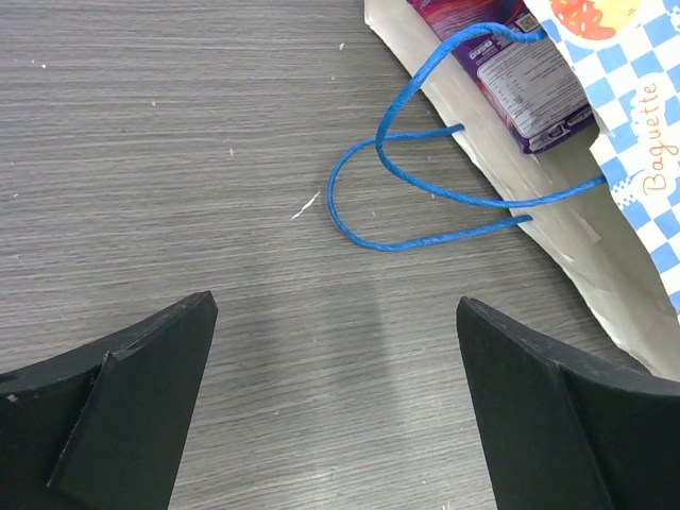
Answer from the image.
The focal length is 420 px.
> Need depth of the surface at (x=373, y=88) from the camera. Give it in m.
0.284 m
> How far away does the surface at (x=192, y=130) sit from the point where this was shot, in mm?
252 mm
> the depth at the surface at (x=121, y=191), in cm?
23.4 cm
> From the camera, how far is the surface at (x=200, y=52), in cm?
26.7 cm
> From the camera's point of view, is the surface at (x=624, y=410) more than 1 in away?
yes
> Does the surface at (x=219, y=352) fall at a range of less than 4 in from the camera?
no
